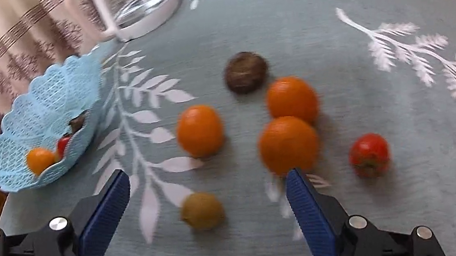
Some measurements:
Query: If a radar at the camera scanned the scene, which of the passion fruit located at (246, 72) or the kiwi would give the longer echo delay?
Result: the passion fruit
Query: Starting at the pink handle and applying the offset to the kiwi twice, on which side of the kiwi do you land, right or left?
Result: right
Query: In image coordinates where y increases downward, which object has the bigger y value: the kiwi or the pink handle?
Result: the kiwi
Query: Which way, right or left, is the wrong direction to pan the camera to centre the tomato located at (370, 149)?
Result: left
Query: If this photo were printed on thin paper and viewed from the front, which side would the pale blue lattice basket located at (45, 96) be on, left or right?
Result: left
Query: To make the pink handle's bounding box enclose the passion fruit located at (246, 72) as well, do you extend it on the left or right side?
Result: right
